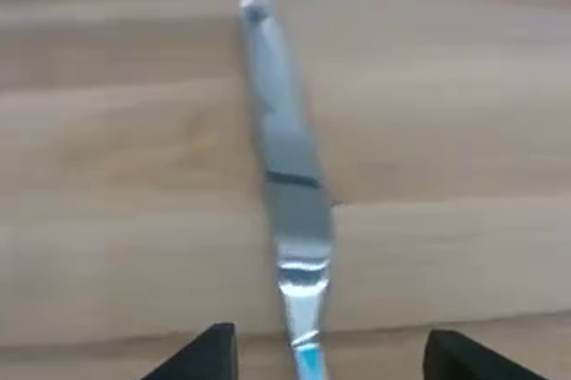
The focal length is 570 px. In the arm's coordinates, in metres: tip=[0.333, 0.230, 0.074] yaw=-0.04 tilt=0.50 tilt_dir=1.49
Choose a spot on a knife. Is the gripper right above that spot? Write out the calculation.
Knife: pixel (285, 156)
Going straight down, the gripper lands at: (309, 345)
Offset right in the image ≈ -0.007 m
Offset up in the image ≈ 0.057 m
Image right, in the arm's axes = (cos(yaw), sin(yaw)) = (cos(-0.04), sin(-0.04)) = (0.999, -0.040)
Image up, in the arm's axes = (-sin(yaw), cos(yaw)) = (0.040, 0.999)
Move = offset right · image right + offset up · image up = -0.007 · (0.999, -0.040) + 0.057 · (0.040, 0.999) = (-0.005, 0.057) m
Goal = tip + move = (0.333, 0.230) + (-0.005, 0.057) = (0.328, 0.287) m
Length of the move = √((-0.005)² + 0.057²) = 0.057 m
Lined up (within 0.02 m)? 0.057 ≥ 0.02, so no
